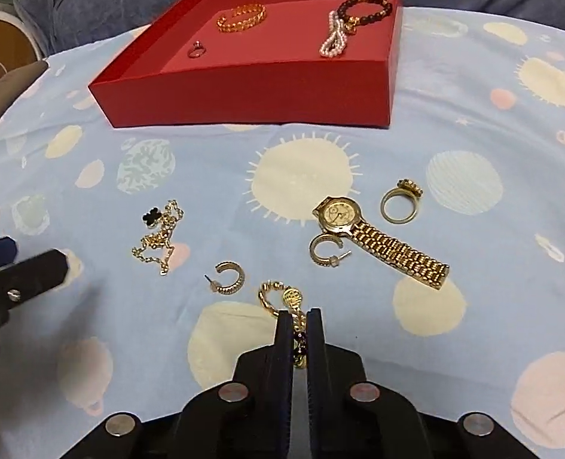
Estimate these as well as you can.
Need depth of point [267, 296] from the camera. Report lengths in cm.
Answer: 17.6 centimetres
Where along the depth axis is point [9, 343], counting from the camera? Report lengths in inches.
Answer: 7.5 inches
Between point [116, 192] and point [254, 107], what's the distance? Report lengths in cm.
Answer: 11.5 centimetres
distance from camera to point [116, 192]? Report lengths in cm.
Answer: 24.5 centimetres
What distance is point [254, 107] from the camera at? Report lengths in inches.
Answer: 9.4 inches
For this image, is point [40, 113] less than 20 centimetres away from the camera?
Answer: no
